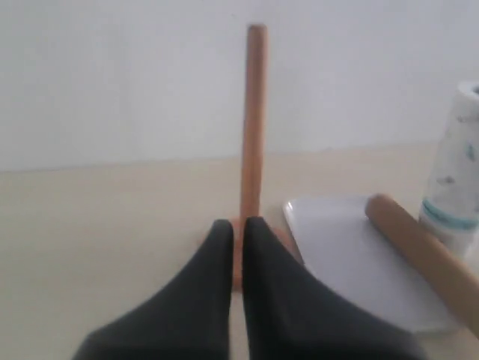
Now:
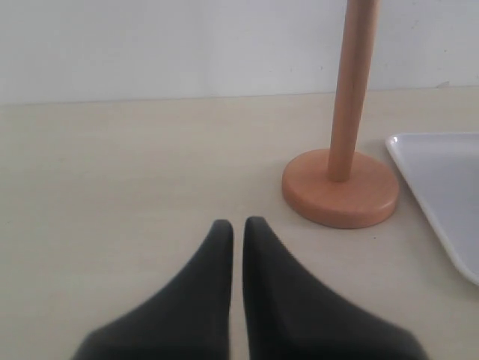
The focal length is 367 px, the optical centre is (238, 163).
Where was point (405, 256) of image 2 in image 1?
hidden
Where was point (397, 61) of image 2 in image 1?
[291, 134]
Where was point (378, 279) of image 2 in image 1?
hidden
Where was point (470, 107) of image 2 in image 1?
[345, 171]
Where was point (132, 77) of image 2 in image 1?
[63, 154]
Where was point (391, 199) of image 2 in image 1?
hidden
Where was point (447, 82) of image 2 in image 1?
[330, 148]
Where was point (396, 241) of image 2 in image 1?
hidden
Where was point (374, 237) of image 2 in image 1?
hidden
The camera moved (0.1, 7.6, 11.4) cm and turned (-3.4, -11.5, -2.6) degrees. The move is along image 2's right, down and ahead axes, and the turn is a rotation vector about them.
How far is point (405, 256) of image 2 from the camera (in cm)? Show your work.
In image 1: hidden, so can't triangulate
Estimated depth ≈ 34.3 cm
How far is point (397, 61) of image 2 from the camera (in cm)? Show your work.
In image 1: (291, 134)
Lens distortion: small
With the camera's turn undone = (291, 134) rotated by (3.4, 11.5, 2.6) degrees = (372, 114)
Parallax in y = 114 − 61 = 53 px
Pixels from centre = 114 − 163 = -49 px
Depth = (focal length × move down − pixels from centre × move ahead) / parallax = (367 × 7.6 − (-49) × 11.4) / 53 = (2789.2 − (-558.6)) / 53 = 3347.8 / 53 = 63.2 cm
